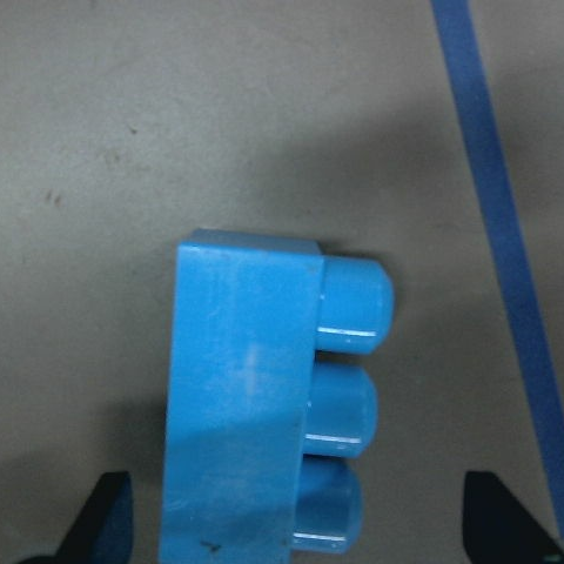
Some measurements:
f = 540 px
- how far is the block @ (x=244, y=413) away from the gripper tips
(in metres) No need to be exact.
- around 0.03m
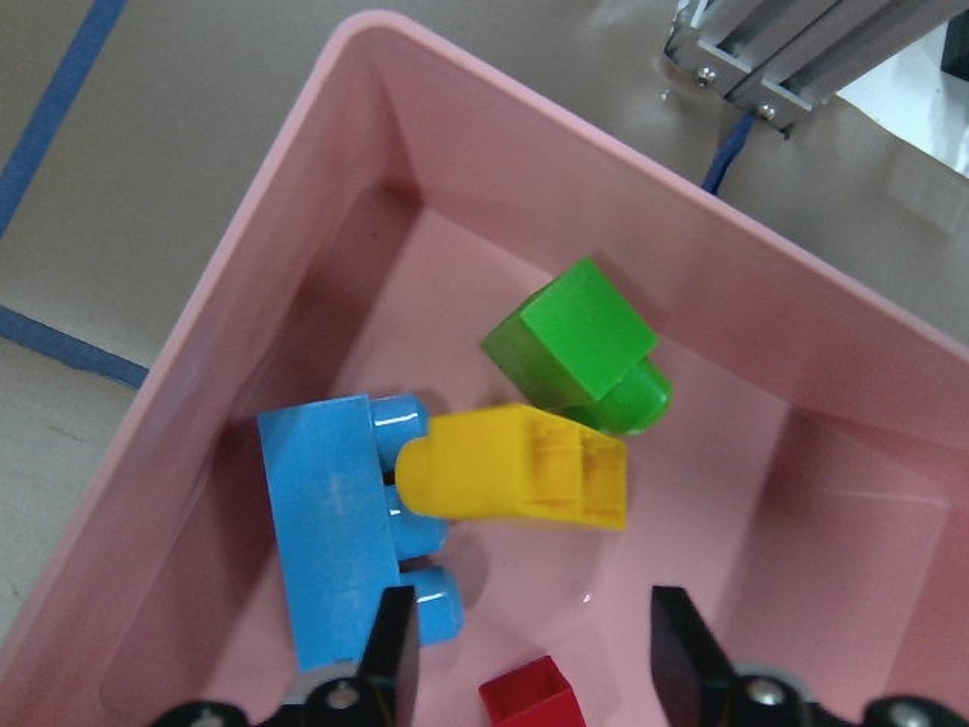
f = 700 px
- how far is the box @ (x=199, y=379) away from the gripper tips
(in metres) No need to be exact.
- around 0.11m
